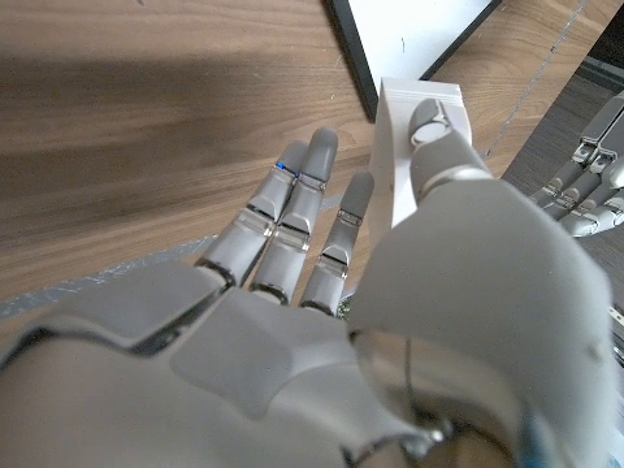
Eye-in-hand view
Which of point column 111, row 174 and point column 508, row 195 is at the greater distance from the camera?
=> Point column 111, row 174.
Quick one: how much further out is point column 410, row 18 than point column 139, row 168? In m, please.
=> 0.044 metres.
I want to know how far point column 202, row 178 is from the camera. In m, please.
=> 0.259 metres.
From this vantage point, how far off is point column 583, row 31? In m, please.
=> 0.523 metres.
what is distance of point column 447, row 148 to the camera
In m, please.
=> 0.095 metres.
